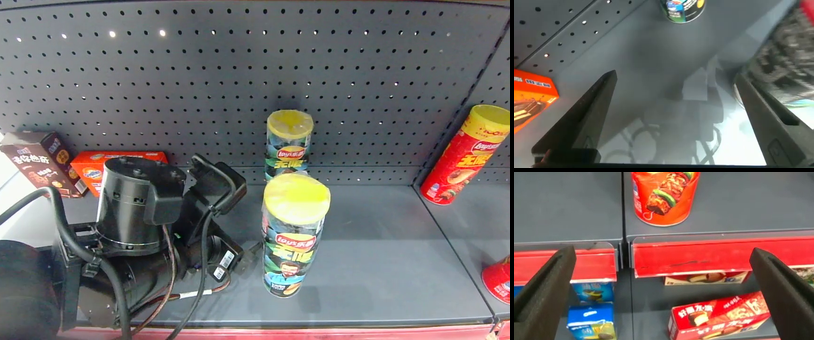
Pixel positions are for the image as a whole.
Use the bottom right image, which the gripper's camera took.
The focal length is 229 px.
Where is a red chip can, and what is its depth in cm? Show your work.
Location: (666, 177)
Edges: (632, 180), (697, 180)
Size in pixels = 697 - 632 = 65 px
Actual size: about 6.1 cm
Depth = focal length * actual size / size in pixels = 229 * 6.1 / 65 = 21.5 cm
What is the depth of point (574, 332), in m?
0.448
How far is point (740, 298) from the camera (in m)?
0.477
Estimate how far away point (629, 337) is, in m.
0.507
